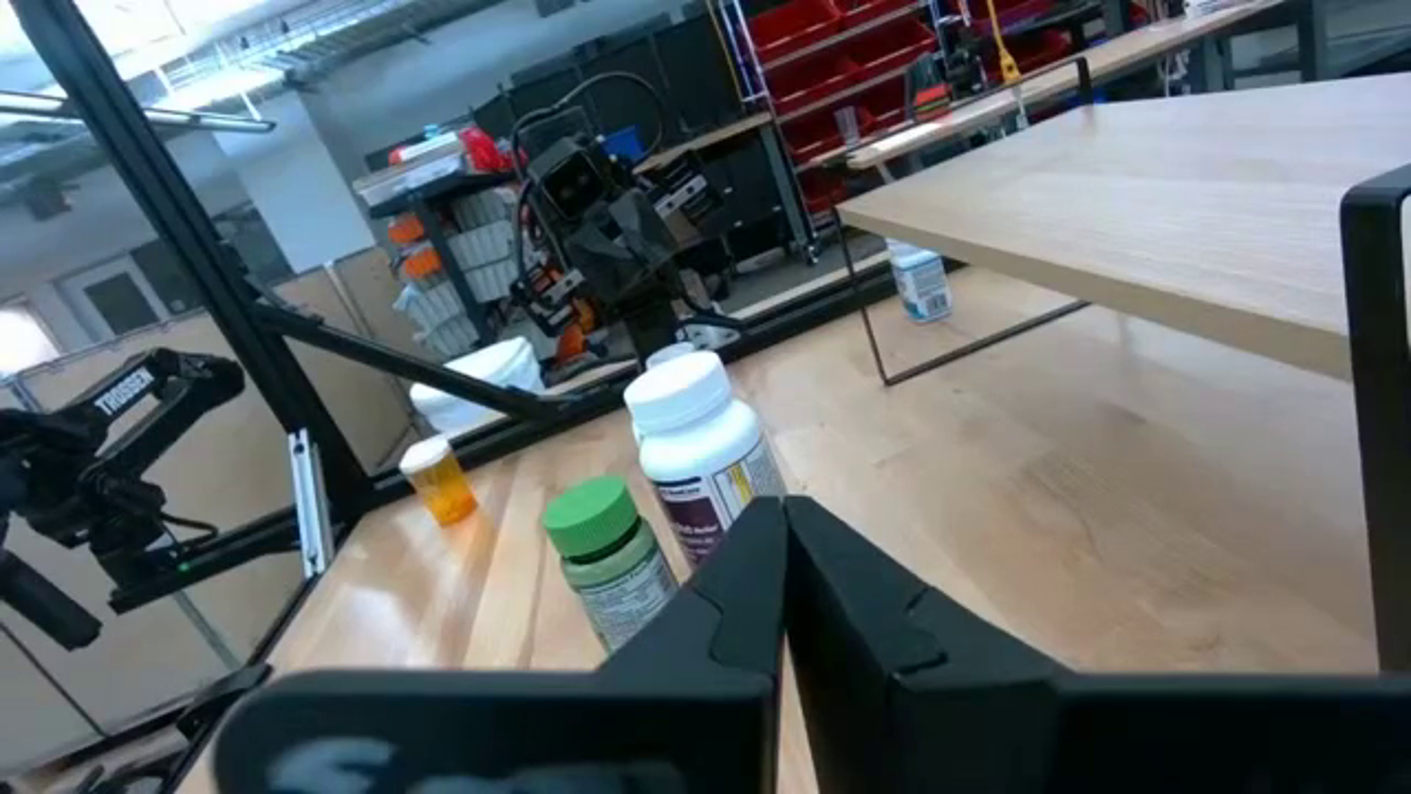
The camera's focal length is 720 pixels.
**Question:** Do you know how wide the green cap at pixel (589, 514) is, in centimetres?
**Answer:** about 4.2 centimetres

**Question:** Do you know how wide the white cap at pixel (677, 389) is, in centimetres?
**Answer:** about 4.8 centimetres

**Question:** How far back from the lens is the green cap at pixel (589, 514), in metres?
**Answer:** about 0.332 metres

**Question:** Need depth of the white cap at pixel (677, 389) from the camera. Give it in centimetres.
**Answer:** about 32.3 centimetres

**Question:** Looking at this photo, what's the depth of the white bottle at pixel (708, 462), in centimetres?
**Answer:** about 32.0 centimetres

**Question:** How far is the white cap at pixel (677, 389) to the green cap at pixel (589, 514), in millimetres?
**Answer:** about 72 millimetres

